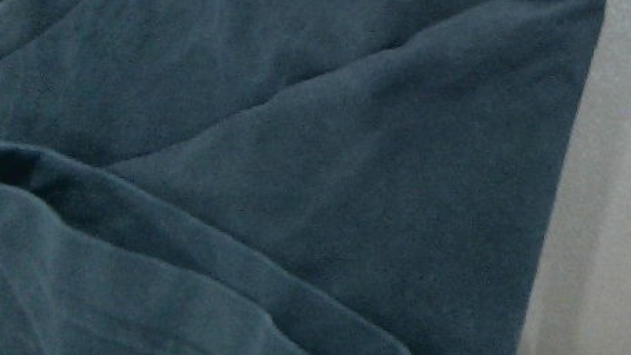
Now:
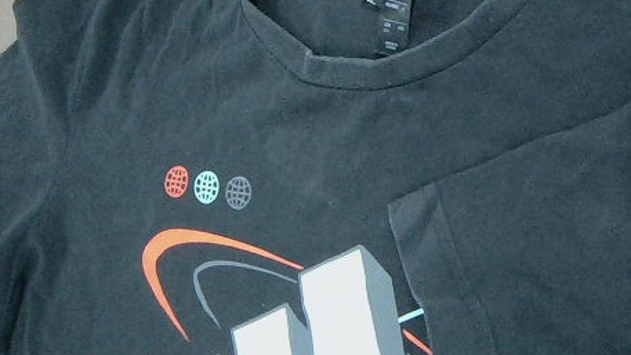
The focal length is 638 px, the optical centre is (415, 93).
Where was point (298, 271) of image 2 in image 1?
out of view
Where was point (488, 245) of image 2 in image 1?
[29, 311]
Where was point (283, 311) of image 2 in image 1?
out of view
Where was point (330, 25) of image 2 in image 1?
out of view
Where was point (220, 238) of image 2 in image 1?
out of view
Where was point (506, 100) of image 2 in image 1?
[74, 107]
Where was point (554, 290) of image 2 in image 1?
out of view
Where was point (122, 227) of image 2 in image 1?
out of view
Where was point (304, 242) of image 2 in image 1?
out of view
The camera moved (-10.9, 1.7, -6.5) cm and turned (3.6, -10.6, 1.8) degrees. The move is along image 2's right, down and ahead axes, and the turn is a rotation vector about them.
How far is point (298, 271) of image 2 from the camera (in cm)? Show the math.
Same point in image 1: out of view, so can't triangulate
Estimated depth ≈ 31.6 cm
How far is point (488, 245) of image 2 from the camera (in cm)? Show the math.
Same point in image 1: (29, 311)
Lens distortion: small
Corrected for the turn = (29, 311) rotated by (-3.6, 10.6, -1.8) degrees = (176, 345)
Parallax in x = 176 - 488 = -312 px
Pixels from centre = 176 - 415 = -239 px
Depth = (focal length · move right - pixels from centre · move ahead) / parallax = (638 · (-10.9) - (-239) · (-6.5)) / (-312) = (-6954.2 - 1553.5) / (-312) = -8507.7 / (-312) = 27.3 cm
